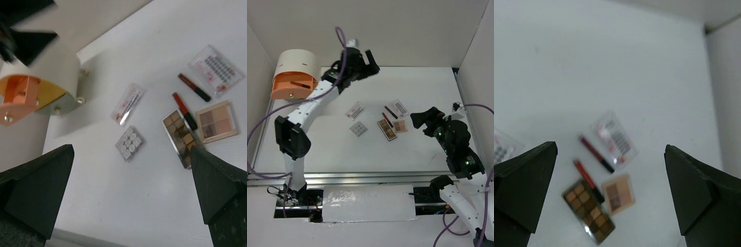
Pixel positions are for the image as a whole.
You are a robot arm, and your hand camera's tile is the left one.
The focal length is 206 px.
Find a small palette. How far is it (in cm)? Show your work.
Position in the image: (217, 121)
Endpoints: (198, 127), (232, 117)
Size in pixels = √((232 − 198)² + (127 − 117)²) = 35 px
True size ≈ 6.5 cm
Distance from the camera = focal length × true size ÷ size in pixels = 206 × 6.5 ÷ 35 = 38.3 cm
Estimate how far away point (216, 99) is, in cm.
40.8
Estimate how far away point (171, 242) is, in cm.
38.3
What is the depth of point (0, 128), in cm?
80.0
